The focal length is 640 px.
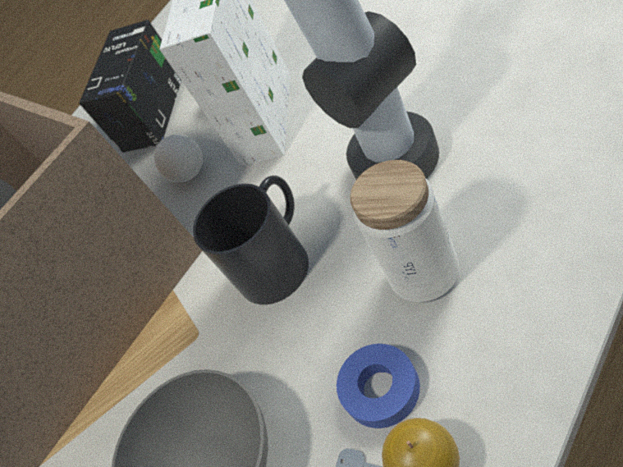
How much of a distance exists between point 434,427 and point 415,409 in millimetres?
62

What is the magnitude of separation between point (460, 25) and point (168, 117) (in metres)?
0.426

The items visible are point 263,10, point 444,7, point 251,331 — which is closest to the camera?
point 251,331

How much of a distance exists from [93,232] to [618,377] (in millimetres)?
960

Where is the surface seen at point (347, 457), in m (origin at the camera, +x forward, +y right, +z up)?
(0.549, 0.031, -0.192)

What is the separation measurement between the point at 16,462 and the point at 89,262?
0.706 ft

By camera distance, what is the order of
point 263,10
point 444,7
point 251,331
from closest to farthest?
point 251,331 → point 444,7 → point 263,10

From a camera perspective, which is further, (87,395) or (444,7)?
(444,7)

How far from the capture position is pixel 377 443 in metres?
0.550

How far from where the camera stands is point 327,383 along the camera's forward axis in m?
0.600

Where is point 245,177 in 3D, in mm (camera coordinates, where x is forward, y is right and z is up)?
(806, -84, 70)

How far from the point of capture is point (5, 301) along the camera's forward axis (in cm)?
58.4

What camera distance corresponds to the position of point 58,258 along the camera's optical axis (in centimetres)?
61.3

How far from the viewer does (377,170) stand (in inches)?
21.40

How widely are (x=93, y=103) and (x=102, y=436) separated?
1.429 feet

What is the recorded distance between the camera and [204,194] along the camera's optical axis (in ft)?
2.677

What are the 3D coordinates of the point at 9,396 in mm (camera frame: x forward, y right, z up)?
(616, -291, -157)

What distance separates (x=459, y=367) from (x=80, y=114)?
759mm

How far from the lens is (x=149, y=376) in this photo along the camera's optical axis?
681mm

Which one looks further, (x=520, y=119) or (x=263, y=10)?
(x=263, y=10)

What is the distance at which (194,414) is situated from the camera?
2.014 feet

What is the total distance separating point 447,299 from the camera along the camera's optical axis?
0.604m
